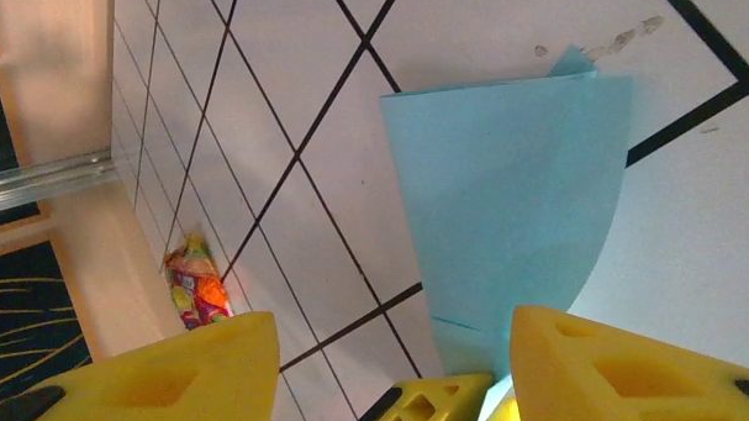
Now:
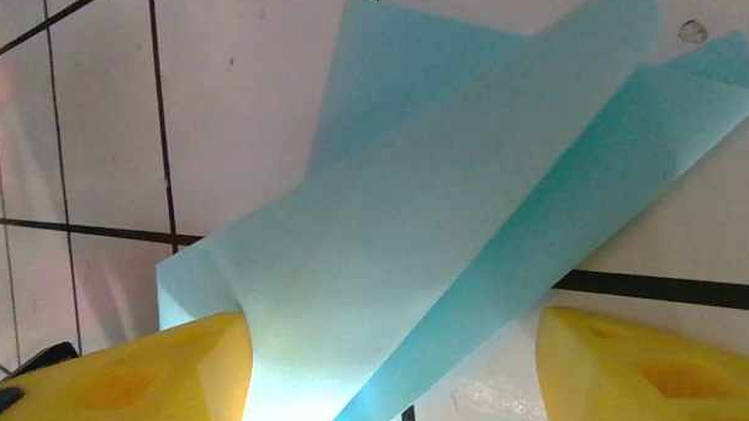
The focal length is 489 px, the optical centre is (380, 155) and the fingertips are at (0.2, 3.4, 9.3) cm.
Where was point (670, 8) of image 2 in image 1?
[528, 45]
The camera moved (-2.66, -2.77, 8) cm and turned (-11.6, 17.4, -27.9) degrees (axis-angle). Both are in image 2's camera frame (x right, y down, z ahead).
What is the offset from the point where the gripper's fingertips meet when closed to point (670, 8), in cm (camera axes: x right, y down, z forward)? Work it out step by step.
In image 1: (528, 45)
Lens distortion: small
Without the rotation = (528, 45) rotated by (11.6, -17.4, 27.9) degrees = (441, -3)
Disparity in x = 441 - 670 = -229 px
Pixels from centre = 441 - 380 = 61 px
Depth = (focal length · move right - pixels from centre · move ahead) / disparity = (489 · (-2.66) - 61 · 8) / (-229) = (-1300.74 - 488) / (-229) = -1788.74 / (-229) = 7.8 cm
Right of the camera = (x - centre x) · depth / focal length = (670 - 380) · 7.8 / 489 = 4.6 cm
Down from the camera = (y - centre y) · depth / focal length = (8 - 155) · 7.8 / 489 = -2.3 cm
Offset = (right, down, depth) - fingertips = (4.6, -2.3, 7.8) - (0.2, 3.4, 9.3) = (4.4, -5.7, -1.5) cm
Between the fingers? no
